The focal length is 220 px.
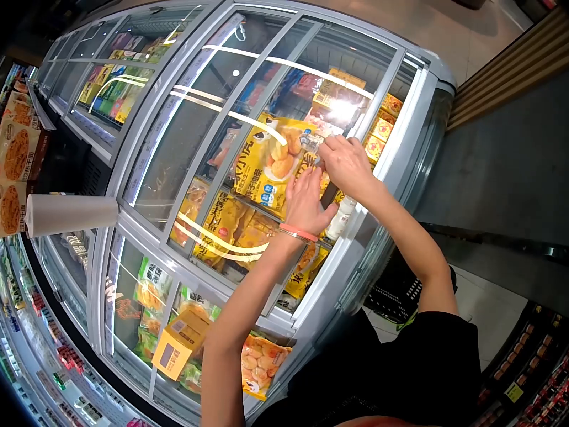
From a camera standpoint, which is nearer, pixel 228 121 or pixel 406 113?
pixel 406 113

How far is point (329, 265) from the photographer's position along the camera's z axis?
456 millimetres

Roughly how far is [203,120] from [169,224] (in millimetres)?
432

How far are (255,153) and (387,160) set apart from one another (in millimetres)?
449

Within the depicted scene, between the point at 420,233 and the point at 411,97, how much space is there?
0.344m

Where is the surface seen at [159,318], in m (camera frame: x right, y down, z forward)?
(-0.536, 0.437, 0.736)

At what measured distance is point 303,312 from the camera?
0.467m

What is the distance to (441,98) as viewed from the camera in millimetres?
531

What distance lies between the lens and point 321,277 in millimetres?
462

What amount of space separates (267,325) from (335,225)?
41.9 cm

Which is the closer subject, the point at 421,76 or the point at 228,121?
the point at 421,76

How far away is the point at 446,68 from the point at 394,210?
51.3 centimetres

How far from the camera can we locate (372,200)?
0.329 metres

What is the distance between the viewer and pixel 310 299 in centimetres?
46.8

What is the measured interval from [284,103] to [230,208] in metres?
0.507

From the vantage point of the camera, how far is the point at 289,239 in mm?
348

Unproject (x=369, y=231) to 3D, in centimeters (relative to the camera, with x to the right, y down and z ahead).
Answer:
(17.4, 3.6, 42.3)

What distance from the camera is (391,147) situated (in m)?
0.424

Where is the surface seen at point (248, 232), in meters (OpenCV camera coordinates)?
(-0.147, 0.076, 0.895)

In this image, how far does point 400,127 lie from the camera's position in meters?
0.420
